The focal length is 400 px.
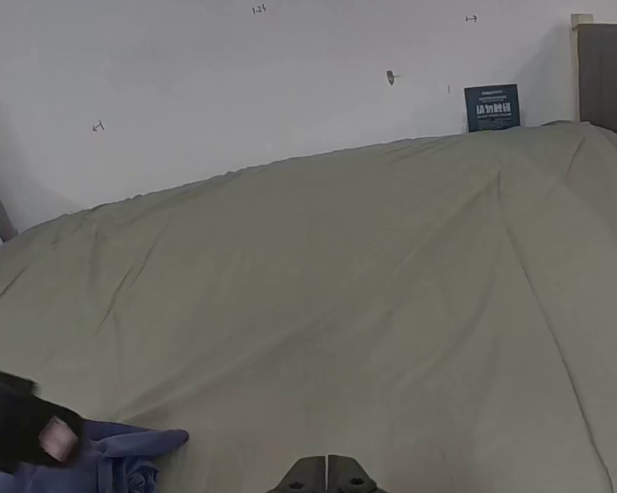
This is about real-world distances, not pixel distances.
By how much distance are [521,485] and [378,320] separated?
237 millimetres

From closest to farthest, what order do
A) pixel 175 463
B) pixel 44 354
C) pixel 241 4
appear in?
pixel 175 463
pixel 44 354
pixel 241 4

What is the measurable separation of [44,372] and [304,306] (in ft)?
1.302

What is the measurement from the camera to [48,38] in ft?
3.647

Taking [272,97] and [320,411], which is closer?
[320,411]

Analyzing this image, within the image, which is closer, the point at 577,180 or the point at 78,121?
the point at 577,180

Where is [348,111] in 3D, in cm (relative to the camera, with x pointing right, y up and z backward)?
(11.9, 41.9, -119.8)

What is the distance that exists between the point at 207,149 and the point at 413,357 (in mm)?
1094

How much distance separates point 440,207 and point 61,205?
143.2cm

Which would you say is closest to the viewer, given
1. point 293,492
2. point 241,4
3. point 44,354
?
point 293,492

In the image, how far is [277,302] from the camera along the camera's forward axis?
19.92 inches

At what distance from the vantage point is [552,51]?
3.373 feet

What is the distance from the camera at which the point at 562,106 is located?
3.615ft

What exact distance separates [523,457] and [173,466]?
30.3 cm

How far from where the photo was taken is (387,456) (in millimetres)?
287

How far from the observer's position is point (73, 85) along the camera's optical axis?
1194 millimetres

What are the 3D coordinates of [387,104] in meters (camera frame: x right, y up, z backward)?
(0.236, 0.442, -1.176)

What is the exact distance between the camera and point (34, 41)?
1.114 m

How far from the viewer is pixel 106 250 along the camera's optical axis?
0.847m

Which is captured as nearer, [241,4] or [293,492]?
[293,492]

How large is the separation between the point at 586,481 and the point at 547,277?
0.877ft

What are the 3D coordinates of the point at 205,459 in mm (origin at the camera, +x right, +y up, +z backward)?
(-95, -188, -318)

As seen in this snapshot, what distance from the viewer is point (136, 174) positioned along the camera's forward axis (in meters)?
1.335
